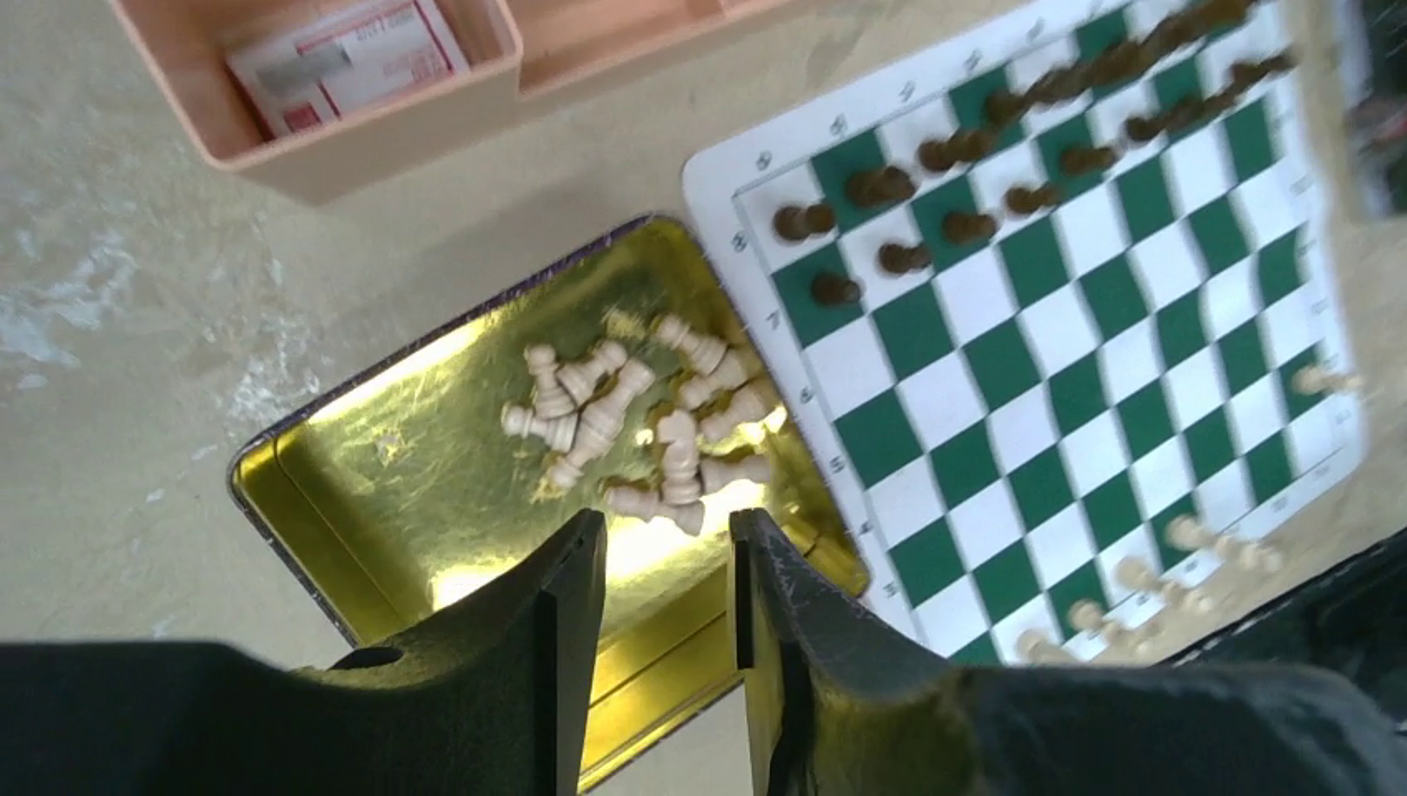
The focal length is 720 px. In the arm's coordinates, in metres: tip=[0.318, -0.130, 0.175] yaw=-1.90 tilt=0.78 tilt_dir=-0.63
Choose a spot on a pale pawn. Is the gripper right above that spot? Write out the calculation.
Pale pawn: pixel (525, 427)
Where the gripper would land: (592, 436)
Offset right in the image ≈ -0.026 m
Offset up in the image ≈ 0.004 m
Image right, in the arm's axes = (cos(yaw), sin(yaw)) = (cos(-1.90), sin(-1.90)) = (-0.323, -0.946)
Image up, in the arm's axes = (-sin(yaw), cos(yaw)) = (0.946, -0.323)
Move = offset right · image right + offset up · image up = -0.026 · (-0.323, -0.946) + 0.004 · (0.946, -0.323) = (0.012, 0.023) m
Goal = tip + move = (0.318, -0.130) + (0.012, 0.023) = (0.330, -0.107) m
Distance to move = √(0.012² + 0.023²) = 0.026 m
Lined up (within 0.02 m)? 0.026 ≥ 0.02, so no
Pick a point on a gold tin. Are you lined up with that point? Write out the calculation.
Gold tin: pixel (394, 496)
Where the gripper would land: (592, 436)
Offset right in the image ≈ -0.076 m
Offset up in the image ≈ -0.023 m
Image right, in the arm's axes = (cos(yaw), sin(yaw)) = (cos(-1.90), sin(-1.90)) = (-0.323, -0.946)
Image up, in the arm's axes = (-sin(yaw), cos(yaw)) = (0.946, -0.323)
Move = offset right · image right + offset up · image up = -0.076 · (-0.323, -0.946) + (-0.023) · (0.946, -0.323) = (0.003, 0.079) m
Goal = tip + move = (0.318, -0.130) + (0.003, 0.079) = (0.321, -0.051) m
Distance to move = √(0.003² + 0.079²) = 0.079 m
Lined up (within 0.02 m)? 0.079 ≥ 0.02, so no
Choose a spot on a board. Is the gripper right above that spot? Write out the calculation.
Board: pixel (1042, 398)
Where the gripper would land: (592, 436)
Offset right in the image ≈ 0.228 m
Offset up in the image ≈ 0.009 m
Image right, in the arm's axes = (cos(yaw), sin(yaw)) = (cos(-1.90), sin(-1.90)) = (-0.323, -0.946)
Image up, in the arm's axes = (-sin(yaw), cos(yaw)) = (0.946, -0.323)
Move = offset right · image right + offset up · image up = 0.228 · (-0.323, -0.946) + 0.009 · (0.946, -0.323) = (-0.065, -0.219) m
Goal = tip + move = (0.318, -0.130) + (-0.065, -0.219) = (0.253, -0.349) m
Distance to move = √((-0.065)² + (-0.219)²) = 0.228 m
Lined up (within 0.02 m)? 0.228 ≥ 0.02, so no
